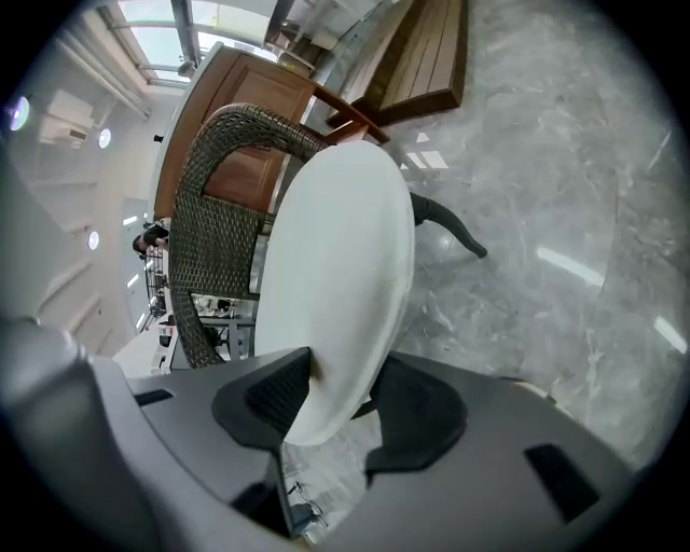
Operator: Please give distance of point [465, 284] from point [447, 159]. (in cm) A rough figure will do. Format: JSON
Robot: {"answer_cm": 42}
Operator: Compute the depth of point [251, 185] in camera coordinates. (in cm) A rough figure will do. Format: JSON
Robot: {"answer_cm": 40}
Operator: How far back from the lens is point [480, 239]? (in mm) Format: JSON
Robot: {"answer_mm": 357}
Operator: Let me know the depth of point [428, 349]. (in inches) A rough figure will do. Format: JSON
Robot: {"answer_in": 17}
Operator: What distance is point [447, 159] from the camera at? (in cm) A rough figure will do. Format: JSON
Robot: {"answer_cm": 43}
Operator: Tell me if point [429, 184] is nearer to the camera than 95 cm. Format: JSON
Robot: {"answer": true}
